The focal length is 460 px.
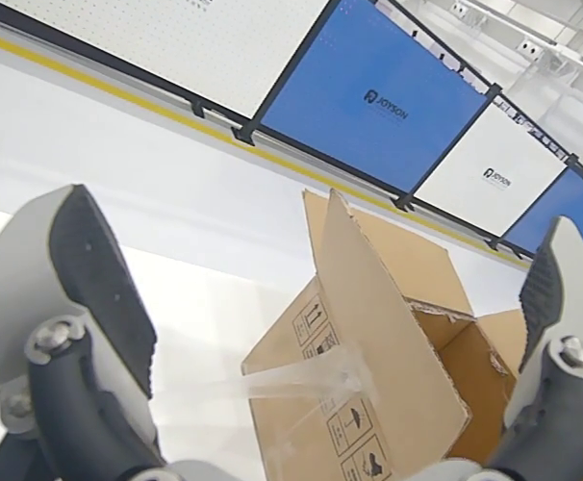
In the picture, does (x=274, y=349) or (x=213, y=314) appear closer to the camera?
(x=274, y=349)

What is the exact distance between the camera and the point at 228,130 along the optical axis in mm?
2745

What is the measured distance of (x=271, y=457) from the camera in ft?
1.562

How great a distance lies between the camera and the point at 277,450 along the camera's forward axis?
18.45 inches

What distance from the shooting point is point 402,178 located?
3.430m

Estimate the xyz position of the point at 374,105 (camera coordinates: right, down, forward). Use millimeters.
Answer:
(543, -876, 2895)

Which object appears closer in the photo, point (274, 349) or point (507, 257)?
point (274, 349)

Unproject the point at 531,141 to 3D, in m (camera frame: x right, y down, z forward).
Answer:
(1.928, -0.785, 3.505)

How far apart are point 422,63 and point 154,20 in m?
1.617

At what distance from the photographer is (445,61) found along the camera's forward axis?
281.8 cm

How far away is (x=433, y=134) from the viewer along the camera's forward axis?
319.8 centimetres

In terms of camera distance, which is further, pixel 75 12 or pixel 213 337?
pixel 75 12

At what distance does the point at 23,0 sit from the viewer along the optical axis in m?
1.966

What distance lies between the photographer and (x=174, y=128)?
7.715 ft

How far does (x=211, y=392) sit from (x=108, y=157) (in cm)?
154.3

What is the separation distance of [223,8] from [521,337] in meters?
2.153

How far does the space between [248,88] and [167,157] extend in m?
0.747

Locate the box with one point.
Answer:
[370,354]
